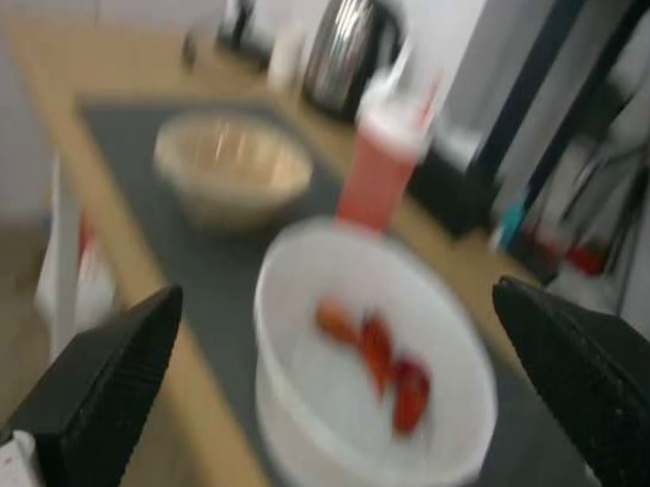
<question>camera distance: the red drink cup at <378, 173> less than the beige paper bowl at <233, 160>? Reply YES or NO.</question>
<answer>YES.</answer>
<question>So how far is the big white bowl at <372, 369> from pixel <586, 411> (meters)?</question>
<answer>0.369 m.</answer>
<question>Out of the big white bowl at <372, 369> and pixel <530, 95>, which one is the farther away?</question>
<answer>Pixel <530, 95>.</answer>
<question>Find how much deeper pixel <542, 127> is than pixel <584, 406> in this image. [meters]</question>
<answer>1.101 m.</answer>
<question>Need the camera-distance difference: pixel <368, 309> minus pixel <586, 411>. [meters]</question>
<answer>0.388 m.</answer>
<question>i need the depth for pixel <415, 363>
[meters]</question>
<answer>0.444 m.</answer>
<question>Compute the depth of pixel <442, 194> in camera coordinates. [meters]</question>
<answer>0.726 m.</answer>
